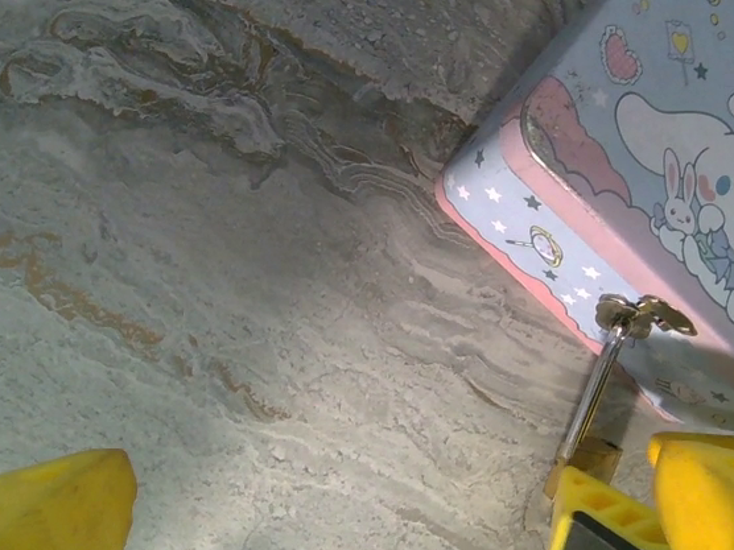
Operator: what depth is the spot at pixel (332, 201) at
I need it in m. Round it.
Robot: Approximately 0.21 metres.
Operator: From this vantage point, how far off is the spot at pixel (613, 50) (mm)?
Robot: Approximately 166 millimetres.
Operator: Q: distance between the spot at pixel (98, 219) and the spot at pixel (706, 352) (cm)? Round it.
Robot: Approximately 22 centimetres.
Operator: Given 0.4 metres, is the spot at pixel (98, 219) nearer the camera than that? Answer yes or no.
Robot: Yes.
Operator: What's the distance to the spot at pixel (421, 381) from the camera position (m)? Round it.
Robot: Approximately 0.21 metres.
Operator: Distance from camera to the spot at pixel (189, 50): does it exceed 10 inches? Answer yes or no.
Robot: No.
